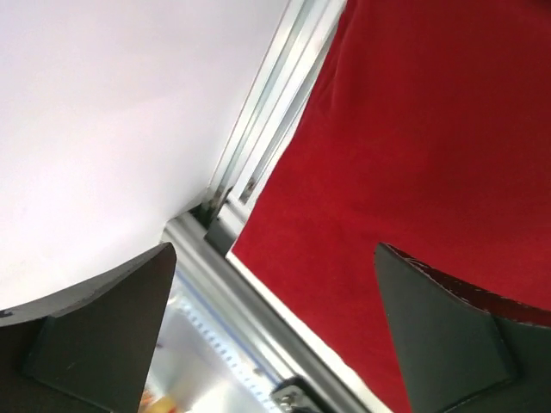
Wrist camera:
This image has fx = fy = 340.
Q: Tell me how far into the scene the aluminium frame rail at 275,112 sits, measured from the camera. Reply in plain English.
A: Relative to the camera, the aluminium frame rail at 275,112 sits at a depth of 25 cm.
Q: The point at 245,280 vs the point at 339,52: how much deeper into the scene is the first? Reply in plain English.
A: How much farther the point at 245,280 is than the point at 339,52 from the camera: 17 cm.
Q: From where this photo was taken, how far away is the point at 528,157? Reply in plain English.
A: Judging by eye, the point at 528,157 is 15 cm from the camera.
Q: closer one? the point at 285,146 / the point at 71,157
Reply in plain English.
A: Of the point at 285,146 and the point at 71,157, the lower depth value goes to the point at 71,157.
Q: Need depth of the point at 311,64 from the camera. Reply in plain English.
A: The range from the camera to the point at 311,64 is 21 cm.
